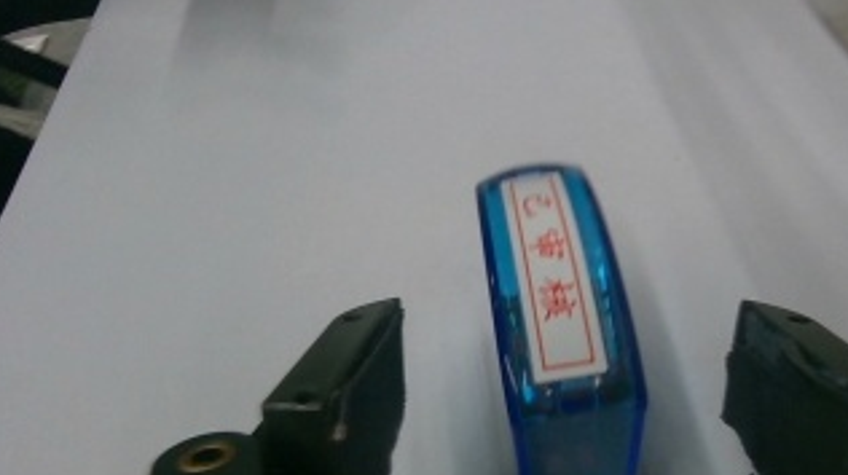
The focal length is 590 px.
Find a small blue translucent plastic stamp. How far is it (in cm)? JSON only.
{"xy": [559, 304], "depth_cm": 8.1}
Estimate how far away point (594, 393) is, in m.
0.078
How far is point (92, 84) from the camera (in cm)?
22.6
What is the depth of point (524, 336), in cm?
8.0
